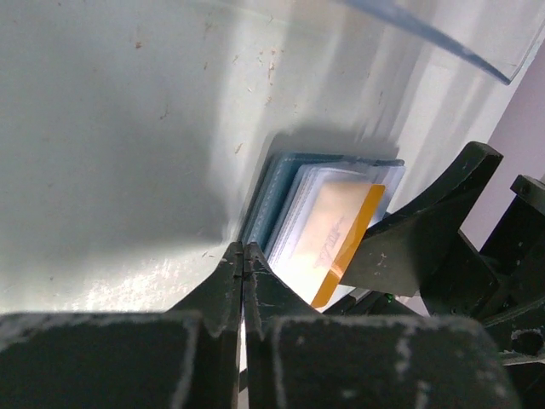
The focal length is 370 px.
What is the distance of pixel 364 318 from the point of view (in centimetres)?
3.5

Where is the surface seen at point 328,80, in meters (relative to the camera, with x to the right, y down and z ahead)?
(0.023, -0.052, 0.154)

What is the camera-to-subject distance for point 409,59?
209 millimetres

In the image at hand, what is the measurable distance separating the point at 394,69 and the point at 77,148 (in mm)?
171

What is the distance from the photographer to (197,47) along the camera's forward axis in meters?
0.096

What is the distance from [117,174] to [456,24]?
9.49 inches

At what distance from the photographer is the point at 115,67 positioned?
8.1 centimetres

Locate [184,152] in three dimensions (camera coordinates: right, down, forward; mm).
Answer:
(-27, -16, 110)

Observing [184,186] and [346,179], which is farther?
[346,179]

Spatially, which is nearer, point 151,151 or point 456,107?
point 151,151

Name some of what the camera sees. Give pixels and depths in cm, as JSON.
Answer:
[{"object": "holder", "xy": [272, 183], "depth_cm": 15.1}]

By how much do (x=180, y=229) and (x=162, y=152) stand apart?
1.27 inches

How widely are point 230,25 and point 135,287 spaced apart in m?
0.088

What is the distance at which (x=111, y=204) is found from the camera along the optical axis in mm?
98

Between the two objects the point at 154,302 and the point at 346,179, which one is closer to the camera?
the point at 154,302

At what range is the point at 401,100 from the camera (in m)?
0.228

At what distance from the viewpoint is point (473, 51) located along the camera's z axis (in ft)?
0.975

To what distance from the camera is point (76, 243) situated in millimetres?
95
